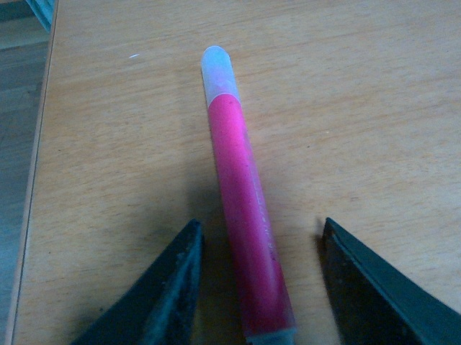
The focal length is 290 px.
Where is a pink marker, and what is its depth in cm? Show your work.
Pixel: (244, 216)
Opposite edges: (222, 200), (262, 193)
Size in the image = √((262 − 222)² + (200 − 193)²) = 41 px
Actual size ≈ 1.5 cm
Depth = focal length × actual size / size in the image = 290 × 1.5 / 41 = 10.6 cm
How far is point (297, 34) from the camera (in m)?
0.171
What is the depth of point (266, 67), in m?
0.156
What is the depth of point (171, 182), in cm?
12.3
